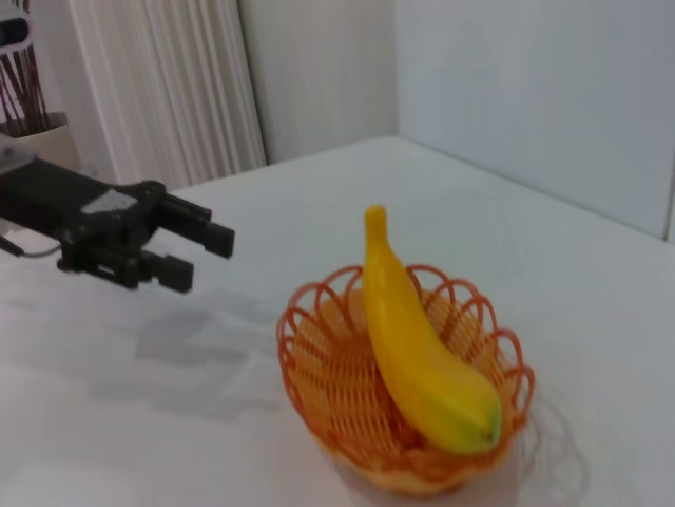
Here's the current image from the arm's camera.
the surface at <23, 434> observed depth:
14.7 inches
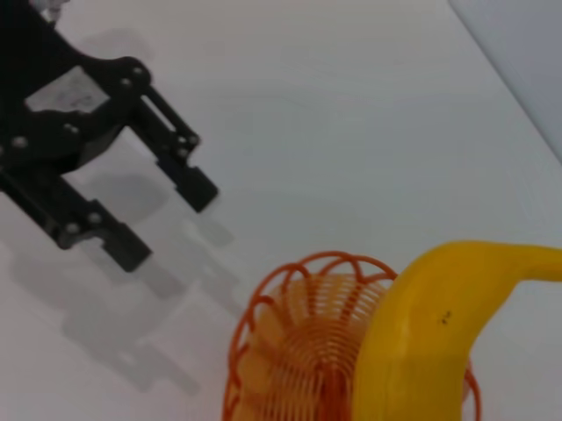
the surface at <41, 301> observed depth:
10.9 inches
